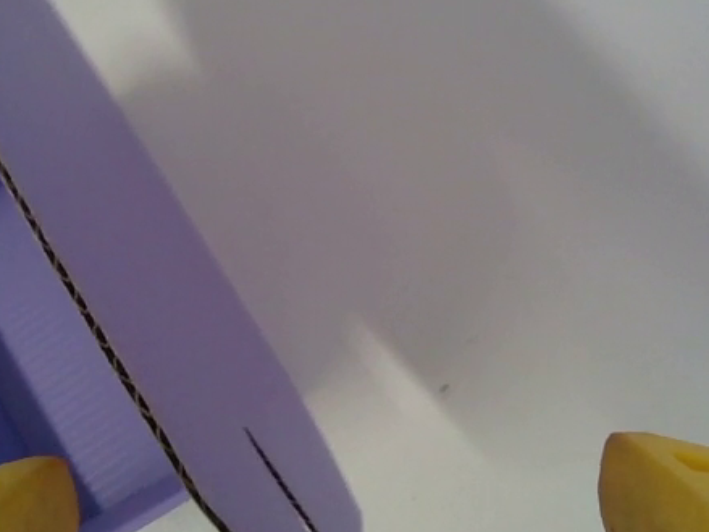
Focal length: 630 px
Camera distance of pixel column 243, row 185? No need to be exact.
It's roughly 26 centimetres from the lens.
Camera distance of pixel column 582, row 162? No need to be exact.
It's roughly 26 centimetres from the lens.
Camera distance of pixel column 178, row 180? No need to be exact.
It's roughly 26 centimetres from the lens.
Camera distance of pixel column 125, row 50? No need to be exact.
It's roughly 27 centimetres from the lens.
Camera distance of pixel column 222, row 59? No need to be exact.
It's roughly 26 centimetres from the lens.
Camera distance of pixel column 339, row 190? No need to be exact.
It's roughly 26 centimetres from the lens.
